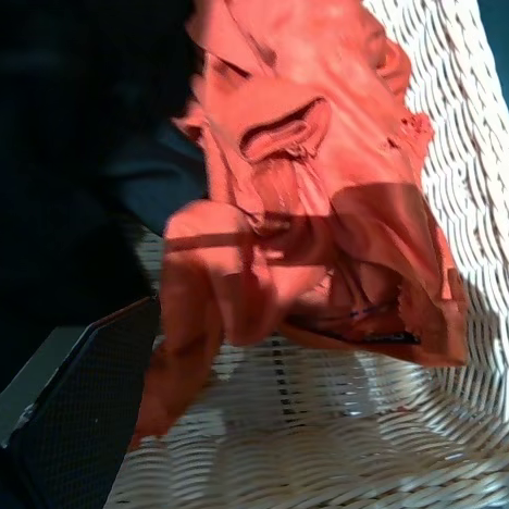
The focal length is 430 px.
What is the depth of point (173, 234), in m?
0.162
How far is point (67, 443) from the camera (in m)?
0.066
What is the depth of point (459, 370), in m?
0.209
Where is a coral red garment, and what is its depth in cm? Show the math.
Location: (314, 244)
Edges: (170, 220), (434, 220)
Apparent size = 434 - 170 = 264 px
Actual size ≈ 10.9 cm
Depth = focal length × actual size / apparent size = 430 × 10.9 / 264 = 17.8 cm
